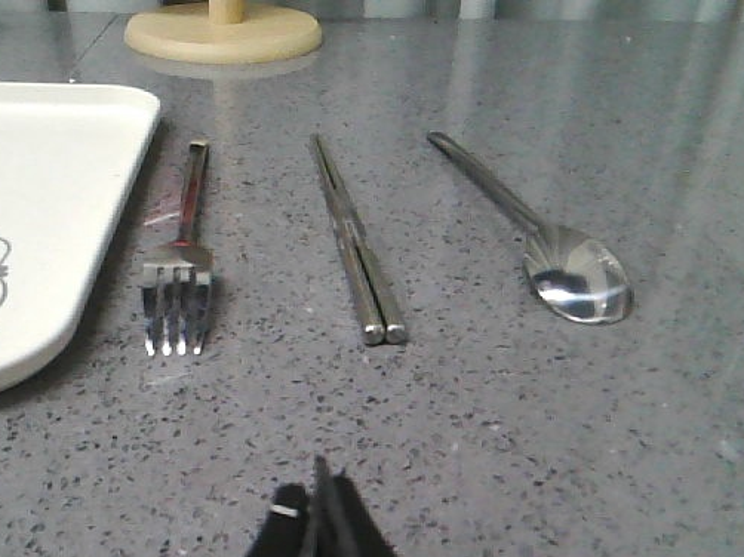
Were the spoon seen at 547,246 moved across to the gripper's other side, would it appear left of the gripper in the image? Yes
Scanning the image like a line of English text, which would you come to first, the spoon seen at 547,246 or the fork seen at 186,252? The fork
